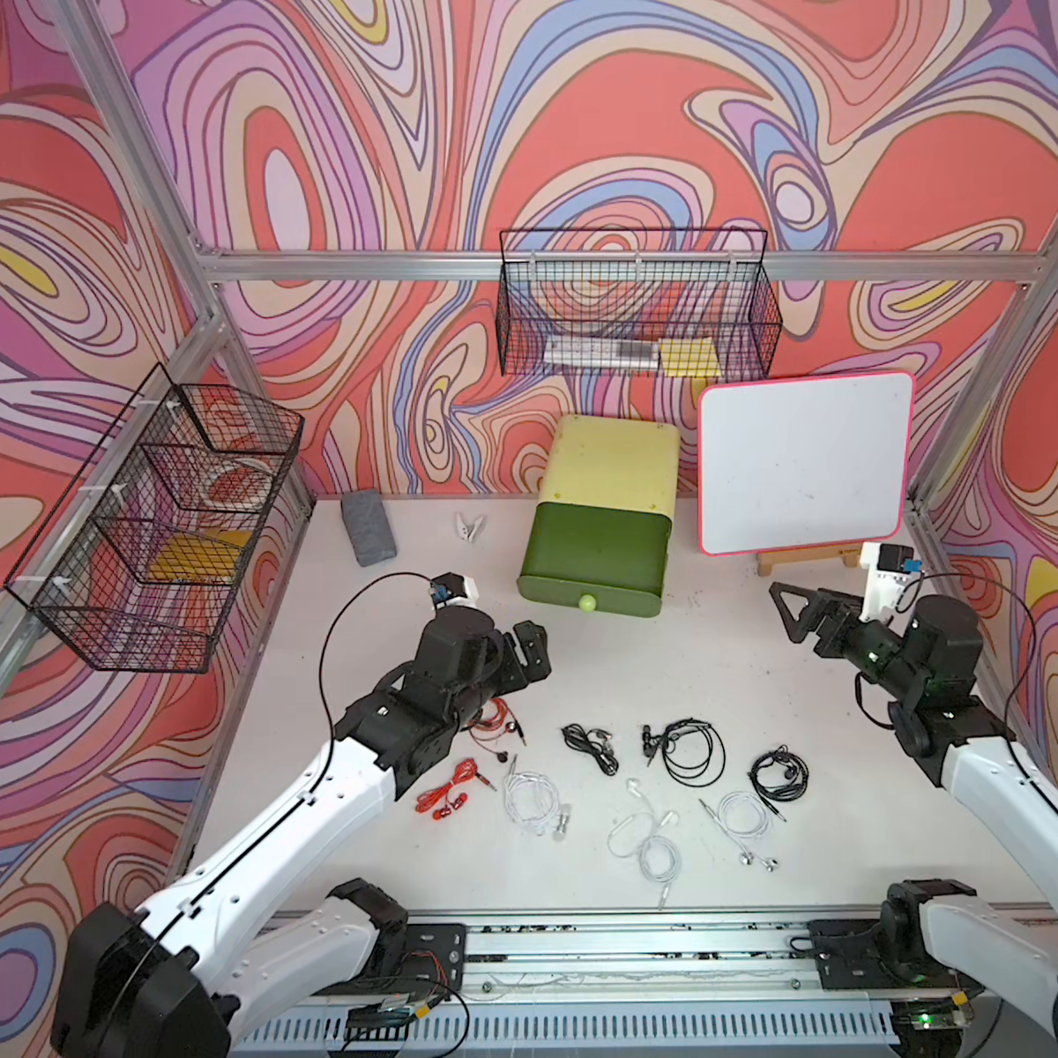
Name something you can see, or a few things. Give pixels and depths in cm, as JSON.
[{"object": "red earphones bundled", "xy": [466, 769], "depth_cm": 88.4}, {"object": "green top drawer", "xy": [599, 557], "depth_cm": 94.0}, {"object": "pink framed whiteboard", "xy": [797, 462], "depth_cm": 102.7}, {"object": "yellow pink drawer cabinet", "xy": [599, 460], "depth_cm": 97.3}, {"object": "grey felt eraser block", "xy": [364, 512], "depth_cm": 116.6}, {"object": "white plastic clip", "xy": [464, 532], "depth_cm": 114.2}]
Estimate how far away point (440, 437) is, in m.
1.165
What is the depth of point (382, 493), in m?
1.256
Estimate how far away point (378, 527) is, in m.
1.147
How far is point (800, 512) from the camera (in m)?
1.072
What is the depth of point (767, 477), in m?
1.033
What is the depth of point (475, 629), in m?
0.601
